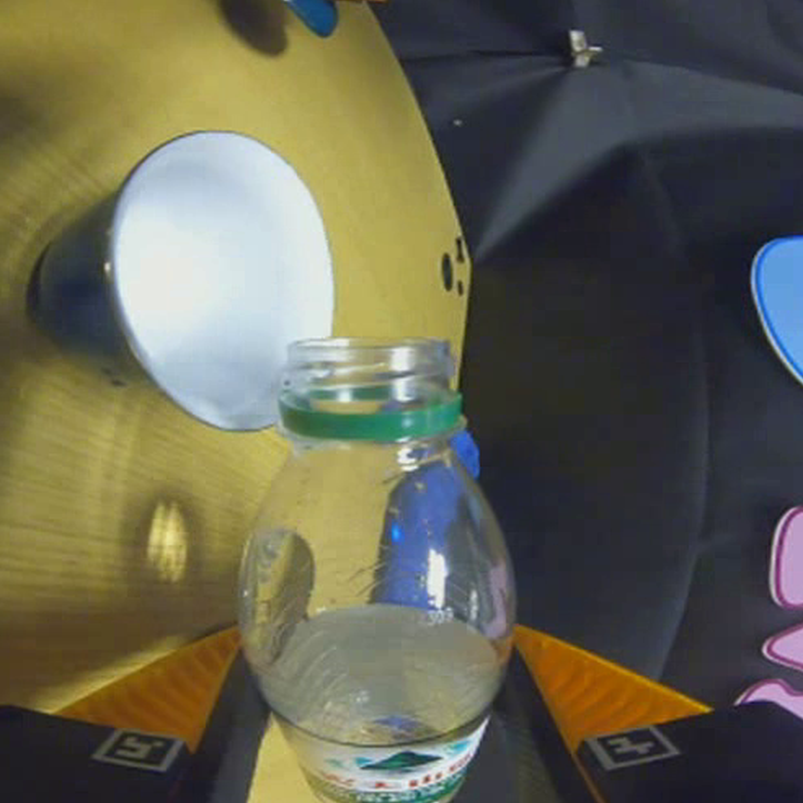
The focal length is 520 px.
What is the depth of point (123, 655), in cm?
14.6
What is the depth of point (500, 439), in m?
0.571
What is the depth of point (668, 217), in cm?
45.9
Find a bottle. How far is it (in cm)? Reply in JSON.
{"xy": [379, 568], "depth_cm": 9.2}
